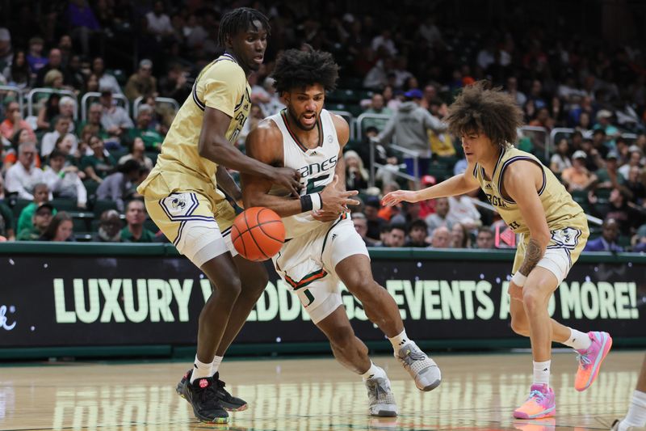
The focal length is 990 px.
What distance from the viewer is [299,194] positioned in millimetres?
6156

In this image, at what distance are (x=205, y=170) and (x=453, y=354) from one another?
22.3ft

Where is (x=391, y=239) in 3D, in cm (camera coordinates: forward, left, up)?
(1288, -89, -32)

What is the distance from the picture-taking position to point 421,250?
1213 cm

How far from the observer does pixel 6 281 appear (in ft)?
32.6

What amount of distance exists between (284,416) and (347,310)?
5.54 meters

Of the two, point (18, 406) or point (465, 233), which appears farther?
point (465, 233)

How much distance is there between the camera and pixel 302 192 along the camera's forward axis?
627cm

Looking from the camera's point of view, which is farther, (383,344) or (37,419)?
(383,344)

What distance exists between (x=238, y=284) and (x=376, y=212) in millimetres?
7984

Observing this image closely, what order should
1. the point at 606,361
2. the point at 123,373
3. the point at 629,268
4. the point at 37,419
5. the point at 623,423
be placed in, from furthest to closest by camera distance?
the point at 629,268 → the point at 606,361 → the point at 123,373 → the point at 37,419 → the point at 623,423

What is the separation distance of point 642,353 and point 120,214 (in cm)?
704

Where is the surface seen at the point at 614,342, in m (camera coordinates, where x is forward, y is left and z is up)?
(13.38, -3.95, -1.72)

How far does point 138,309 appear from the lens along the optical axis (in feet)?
34.9

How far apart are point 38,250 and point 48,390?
9.03 ft

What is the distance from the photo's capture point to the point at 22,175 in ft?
42.7

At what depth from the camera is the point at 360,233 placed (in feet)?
41.0

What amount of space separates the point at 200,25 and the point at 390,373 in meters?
12.0

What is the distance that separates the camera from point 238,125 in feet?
20.6

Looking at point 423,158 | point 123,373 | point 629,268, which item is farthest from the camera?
point 423,158

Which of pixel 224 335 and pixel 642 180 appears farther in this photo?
pixel 642 180

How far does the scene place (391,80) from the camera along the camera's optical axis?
67.2 ft

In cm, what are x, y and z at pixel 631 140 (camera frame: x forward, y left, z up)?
(2139, -668, 162)
